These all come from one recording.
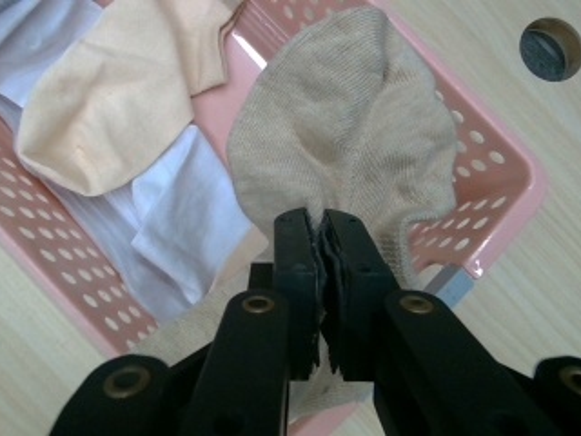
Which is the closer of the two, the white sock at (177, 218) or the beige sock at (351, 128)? beige sock
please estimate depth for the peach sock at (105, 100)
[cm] 23.9
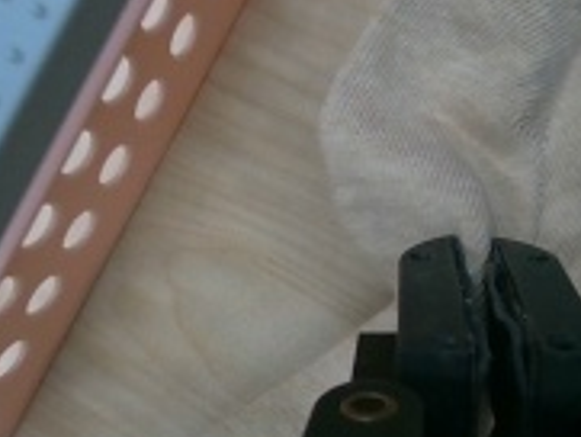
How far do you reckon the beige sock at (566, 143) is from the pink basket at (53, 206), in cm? 9.6
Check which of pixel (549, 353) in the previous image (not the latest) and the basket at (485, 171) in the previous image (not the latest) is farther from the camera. pixel (549, 353) in the previous image (not the latest)
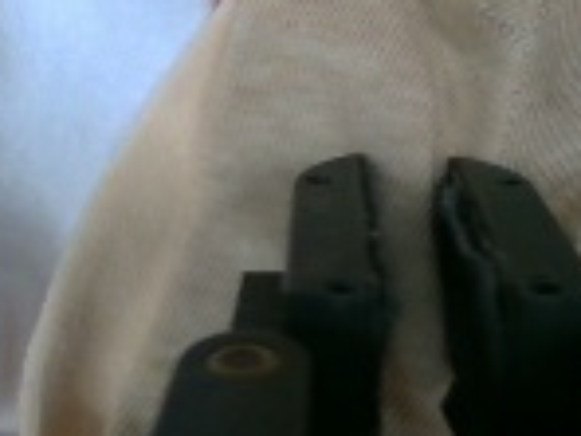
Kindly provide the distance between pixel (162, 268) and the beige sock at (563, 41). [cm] 5.0
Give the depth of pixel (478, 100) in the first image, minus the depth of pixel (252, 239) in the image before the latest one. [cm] 2.9
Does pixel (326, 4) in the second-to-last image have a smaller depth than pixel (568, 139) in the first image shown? yes
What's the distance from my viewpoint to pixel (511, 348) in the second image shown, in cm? 8.2
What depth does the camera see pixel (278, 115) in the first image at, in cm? 13.5
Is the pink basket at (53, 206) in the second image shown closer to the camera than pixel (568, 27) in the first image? yes
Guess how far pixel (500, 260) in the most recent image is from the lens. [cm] 8.0
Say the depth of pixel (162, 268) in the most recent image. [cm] 9.4
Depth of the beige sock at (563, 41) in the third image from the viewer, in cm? 9.2
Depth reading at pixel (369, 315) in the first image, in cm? 7.8
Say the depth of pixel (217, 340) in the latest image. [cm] 7.6
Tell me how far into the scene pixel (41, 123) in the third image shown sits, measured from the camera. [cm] 11.3
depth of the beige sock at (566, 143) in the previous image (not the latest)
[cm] 12.7
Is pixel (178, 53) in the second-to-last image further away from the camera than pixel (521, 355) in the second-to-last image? yes
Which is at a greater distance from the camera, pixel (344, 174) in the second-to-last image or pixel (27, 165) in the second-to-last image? pixel (344, 174) in the second-to-last image
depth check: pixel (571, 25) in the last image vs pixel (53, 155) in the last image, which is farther pixel (53, 155) in the last image
